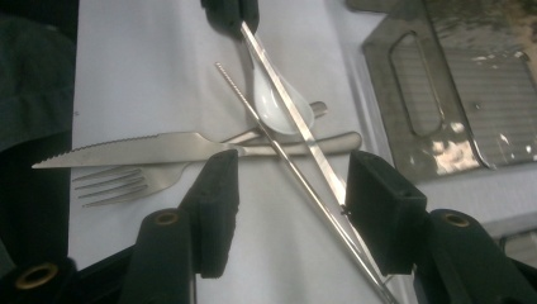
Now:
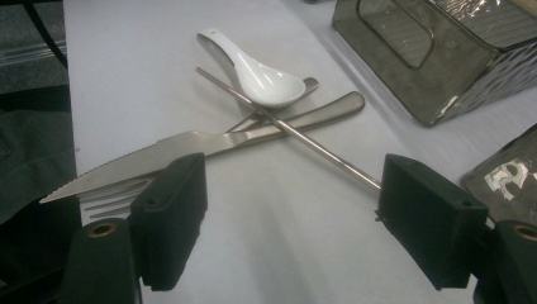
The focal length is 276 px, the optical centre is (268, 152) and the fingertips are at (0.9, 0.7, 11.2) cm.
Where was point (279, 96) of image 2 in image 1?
[283, 124]
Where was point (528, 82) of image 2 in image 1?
[501, 172]
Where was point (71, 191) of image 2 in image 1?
[65, 163]
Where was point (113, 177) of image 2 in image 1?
[109, 160]
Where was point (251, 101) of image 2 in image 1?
[258, 117]
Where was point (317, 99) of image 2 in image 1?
[320, 127]
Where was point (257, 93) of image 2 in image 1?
[267, 109]
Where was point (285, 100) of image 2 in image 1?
[287, 132]
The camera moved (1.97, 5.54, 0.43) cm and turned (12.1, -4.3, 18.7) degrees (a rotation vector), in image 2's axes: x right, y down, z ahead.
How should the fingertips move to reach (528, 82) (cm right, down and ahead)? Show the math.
Same point in image 1: (501, 172)
Lens distortion: small
Corrected for the turn = (501, 172) rotated by (-12.1, 4.3, -18.7) degrees = (544, 148)
Shift in y = 148 − 82 = 66 px
Pixels from centre = 148 − 152 = -4 px
Depth = (focal length × move down − pixels from centre × move ahead) / shift = (276 × 5.54 − (-4) × 0.43) / 66 = (1529.04 − (-1.72)) / 66 = 1530.76 / 66 = 23.2 cm
Right of the camera ≈ 22.1 cm
Down from the camera ≈ -5.9 cm
From the fingertips = (right, down, depth) − fingertips = (22.1, -5.9, 23.2) − (0.9, 0.7, 11.2) = (21.2, -6.6, 12.0) cm
Is that point where the fingertips would close? no
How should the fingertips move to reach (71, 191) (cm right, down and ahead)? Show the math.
Same point in image 1: (65, 163)
Lens distortion: small
Corrected for the turn = (65, 163) rotated by (-12.1, 4.3, -18.7) degrees = (108, 282)
Shift in y = 282 − 191 = 91 px
Pixels from centre = 282 − 152 = 130 px
Depth = (focal length × move down − pixels from centre × move ahead) / shift = (276 × 5.54 − 130 × 0.43) / 91 = (1529.04 − 55.9) / 91 = 1473.14 / 91 = 16.2 cm
Right of the camera ≈ -11.7 cm
Down from the camera ≈ 2.4 cm
From the fingertips = (right, down, depth) − fingertips = (-11.7, 2.4, 16.2) − (0.9, 0.7, 11.2) = (-12.6, 1.7, 5.0) cm
Is that point where the fingertips would close? no
